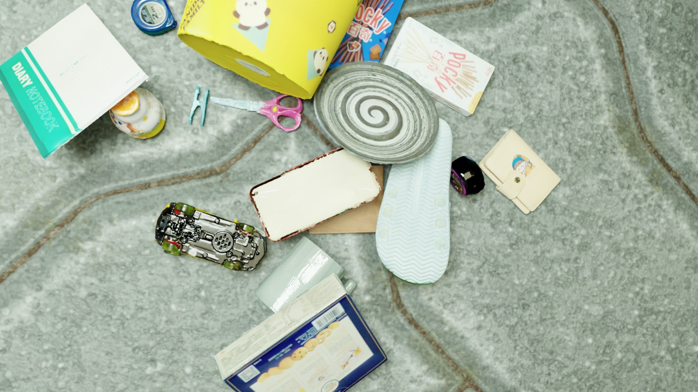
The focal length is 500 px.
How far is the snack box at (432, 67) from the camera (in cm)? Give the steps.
Edge pixels: (395, 40), (483, 92)
Physical size ~ 15.7 cm
Apparent size = sqrt((483 - 395)**2 + (92 - 40)**2) = 102 px
Distance = focal length * physical size / apparent size = 500 * 15.7 / 102 = 77.0 cm
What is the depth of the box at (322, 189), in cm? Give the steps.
Edge pixels: (258, 217), (371, 167)
Physical size ~ 17.0 cm
Apparent size = sqrt((371 - 258)**2 + (217 - 167)**2) = 124 px
Distance = focal length * physical size / apparent size = 500 * 17.0 / 124 = 68.5 cm
